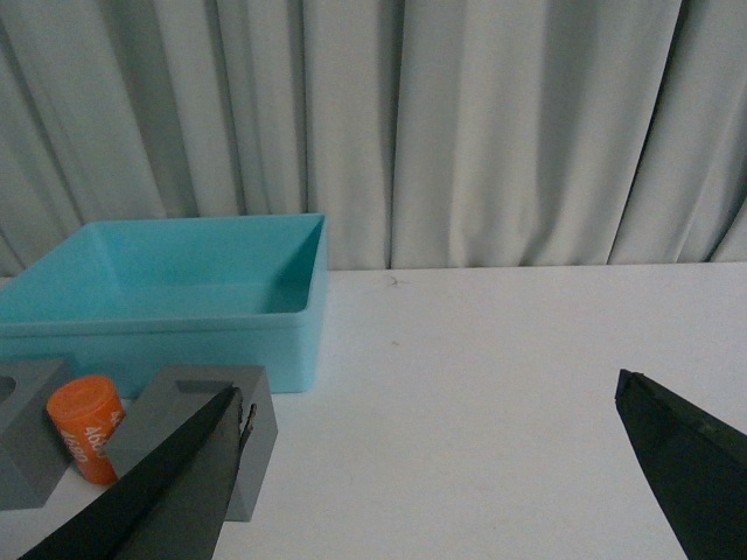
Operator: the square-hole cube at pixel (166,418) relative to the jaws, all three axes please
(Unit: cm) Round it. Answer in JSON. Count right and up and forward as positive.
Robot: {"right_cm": -16, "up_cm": -19, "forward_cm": 17}
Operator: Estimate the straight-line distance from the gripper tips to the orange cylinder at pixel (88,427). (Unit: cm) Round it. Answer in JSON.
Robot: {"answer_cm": 35}
